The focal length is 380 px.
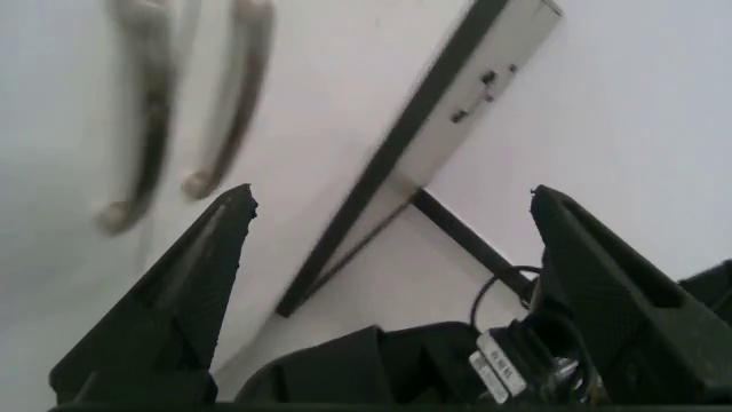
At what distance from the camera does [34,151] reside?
12.5 centimetres

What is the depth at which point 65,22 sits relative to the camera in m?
0.115

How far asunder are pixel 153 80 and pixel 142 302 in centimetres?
10.6

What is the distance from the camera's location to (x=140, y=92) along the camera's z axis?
0.146 metres

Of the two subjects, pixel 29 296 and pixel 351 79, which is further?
pixel 351 79

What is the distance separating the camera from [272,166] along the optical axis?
28.5 cm

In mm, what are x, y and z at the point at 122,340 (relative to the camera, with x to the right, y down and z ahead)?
(-46, 25, 71)

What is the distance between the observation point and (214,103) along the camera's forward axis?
189 millimetres

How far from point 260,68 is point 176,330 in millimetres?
166

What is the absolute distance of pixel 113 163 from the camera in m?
0.154

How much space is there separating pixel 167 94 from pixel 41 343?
13.3 centimetres

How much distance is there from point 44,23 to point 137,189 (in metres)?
0.076

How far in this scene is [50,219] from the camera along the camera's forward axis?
0.468 feet

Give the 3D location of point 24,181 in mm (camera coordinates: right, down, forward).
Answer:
(-117, -10, 127)

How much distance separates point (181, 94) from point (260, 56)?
0.174 feet

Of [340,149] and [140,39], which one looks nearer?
[140,39]

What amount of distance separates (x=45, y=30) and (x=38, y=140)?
0.119 feet

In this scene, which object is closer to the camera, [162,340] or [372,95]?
[162,340]

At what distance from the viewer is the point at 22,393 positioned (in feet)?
0.587

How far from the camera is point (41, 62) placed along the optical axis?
11.5 centimetres

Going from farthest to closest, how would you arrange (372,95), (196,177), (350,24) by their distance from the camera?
(372,95), (350,24), (196,177)

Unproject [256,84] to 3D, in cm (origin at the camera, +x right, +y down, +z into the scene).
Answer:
(-5.9, -7.2, 20.9)

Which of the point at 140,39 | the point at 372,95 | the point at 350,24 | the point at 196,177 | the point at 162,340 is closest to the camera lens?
the point at 162,340
